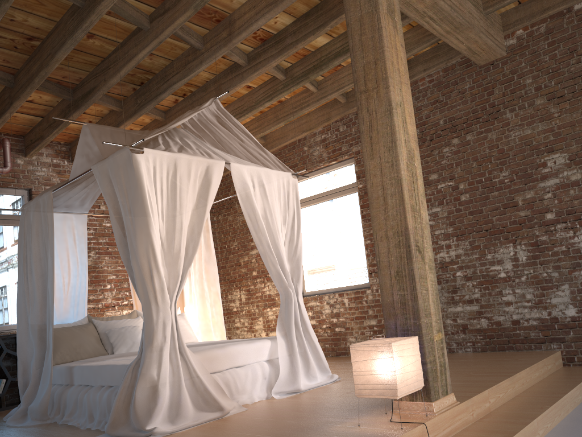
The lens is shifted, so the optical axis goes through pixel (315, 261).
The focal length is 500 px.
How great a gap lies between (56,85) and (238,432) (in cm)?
433

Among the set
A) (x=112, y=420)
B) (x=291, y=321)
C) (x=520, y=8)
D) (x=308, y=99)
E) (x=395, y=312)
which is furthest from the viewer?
(x=308, y=99)

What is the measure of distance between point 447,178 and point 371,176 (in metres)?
2.75

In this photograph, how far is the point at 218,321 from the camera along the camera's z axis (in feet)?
19.8

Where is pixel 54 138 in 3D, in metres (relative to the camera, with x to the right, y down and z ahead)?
(-3.50, -1.65, 6.71)

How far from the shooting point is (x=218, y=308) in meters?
6.01

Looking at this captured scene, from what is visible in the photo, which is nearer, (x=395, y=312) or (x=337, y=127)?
(x=395, y=312)

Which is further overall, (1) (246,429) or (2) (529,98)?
(2) (529,98)

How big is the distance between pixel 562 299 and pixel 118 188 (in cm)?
431

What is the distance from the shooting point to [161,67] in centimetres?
542

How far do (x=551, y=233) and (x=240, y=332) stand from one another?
5070mm

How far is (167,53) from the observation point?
5.16 metres

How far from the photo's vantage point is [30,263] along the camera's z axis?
16.1ft

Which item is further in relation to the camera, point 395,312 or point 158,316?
point 158,316

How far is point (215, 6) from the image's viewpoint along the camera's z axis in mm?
4557

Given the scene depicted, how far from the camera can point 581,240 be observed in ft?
16.3

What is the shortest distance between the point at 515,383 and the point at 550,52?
3.39m

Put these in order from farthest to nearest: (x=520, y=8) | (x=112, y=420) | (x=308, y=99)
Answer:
1. (x=308, y=99)
2. (x=520, y=8)
3. (x=112, y=420)

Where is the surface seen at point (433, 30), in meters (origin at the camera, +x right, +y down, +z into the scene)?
(1.07, -2.12, 4.60)

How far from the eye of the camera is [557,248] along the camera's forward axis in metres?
5.10

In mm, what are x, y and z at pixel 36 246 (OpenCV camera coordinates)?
(-2696, -152, 4827)

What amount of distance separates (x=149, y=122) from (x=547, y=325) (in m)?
5.47

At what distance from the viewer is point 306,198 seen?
7428mm
